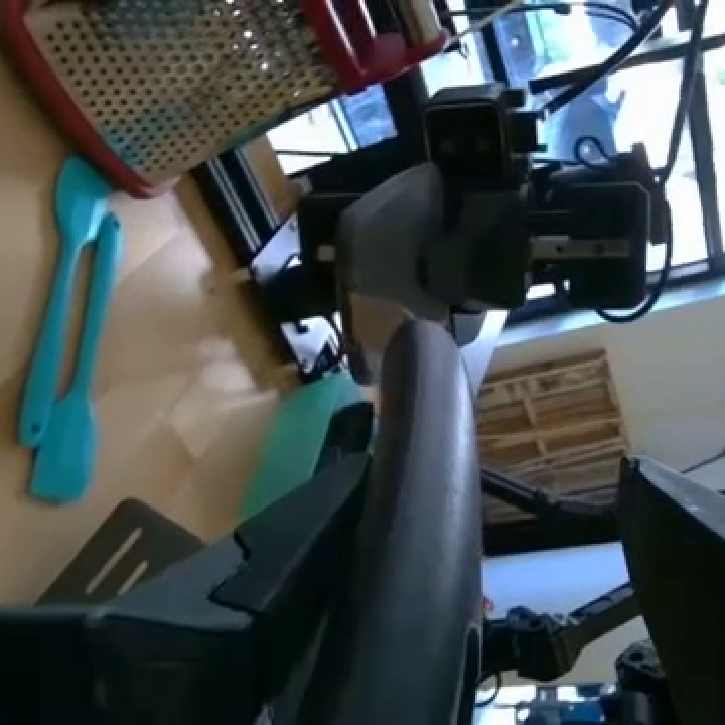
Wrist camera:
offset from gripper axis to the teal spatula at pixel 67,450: 23.0 centimetres left, 12.3 centimetres down
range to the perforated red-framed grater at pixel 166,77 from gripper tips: 41.8 centimetres
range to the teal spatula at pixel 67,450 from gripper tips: 36.2 centimetres
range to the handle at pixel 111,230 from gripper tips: 43.9 centimetres
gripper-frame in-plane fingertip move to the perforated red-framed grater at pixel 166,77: 18.5 centimetres left, 9.0 centimetres up
